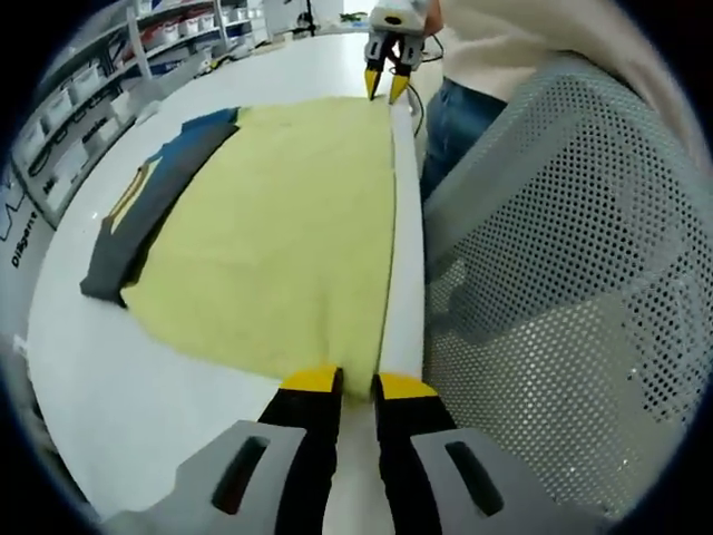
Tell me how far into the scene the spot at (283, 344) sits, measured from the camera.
roughly 5.2 inches
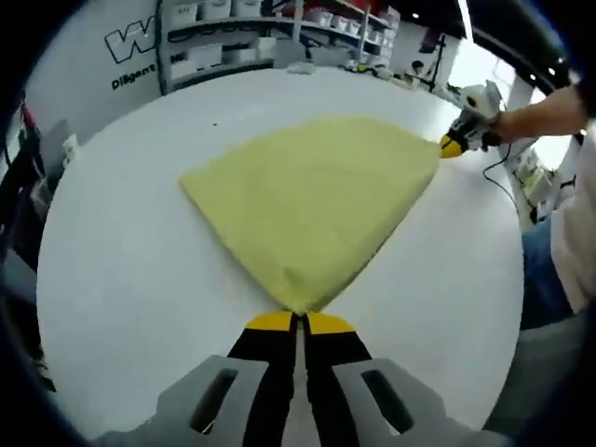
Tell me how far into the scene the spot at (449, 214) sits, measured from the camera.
roughly 8.2 inches
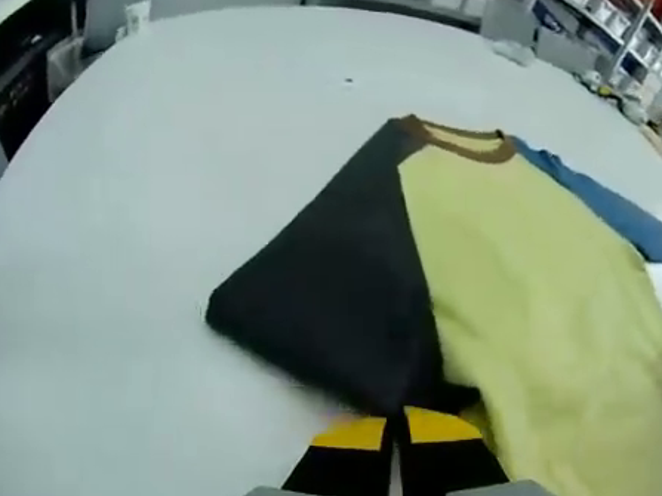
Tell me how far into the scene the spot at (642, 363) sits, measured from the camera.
roughly 6.2 inches
